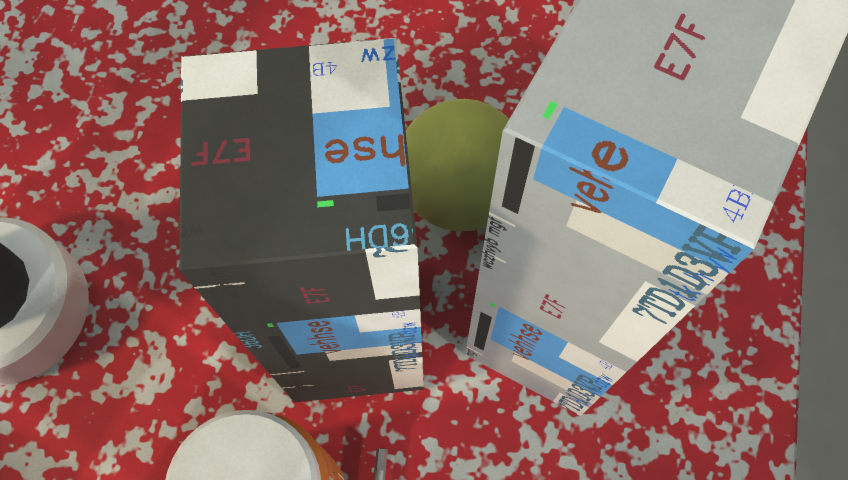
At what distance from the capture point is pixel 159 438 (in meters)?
0.41

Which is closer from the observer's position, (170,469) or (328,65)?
(328,65)

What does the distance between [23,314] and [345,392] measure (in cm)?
15.7

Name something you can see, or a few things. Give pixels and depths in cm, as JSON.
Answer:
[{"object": "box", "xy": [639, 178], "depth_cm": 19.4}]

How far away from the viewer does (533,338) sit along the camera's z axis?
33.4cm

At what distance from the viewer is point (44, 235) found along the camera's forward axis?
409mm

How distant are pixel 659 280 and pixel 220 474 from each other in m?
0.17

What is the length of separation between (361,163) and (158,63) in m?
0.30

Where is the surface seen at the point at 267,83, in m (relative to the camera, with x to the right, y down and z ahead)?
(-0.046, -0.046, 0.243)

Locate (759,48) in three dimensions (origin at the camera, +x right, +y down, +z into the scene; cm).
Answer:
(8.4, -4.8, 20.6)

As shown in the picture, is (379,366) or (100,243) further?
(100,243)

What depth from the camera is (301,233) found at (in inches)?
8.88

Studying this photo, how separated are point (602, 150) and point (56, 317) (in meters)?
0.30

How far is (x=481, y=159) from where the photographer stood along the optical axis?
0.39m

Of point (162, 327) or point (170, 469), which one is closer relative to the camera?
point (170, 469)

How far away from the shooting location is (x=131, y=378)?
416 millimetres

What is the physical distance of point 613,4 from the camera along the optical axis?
8.33 inches

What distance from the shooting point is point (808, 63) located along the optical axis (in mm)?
205
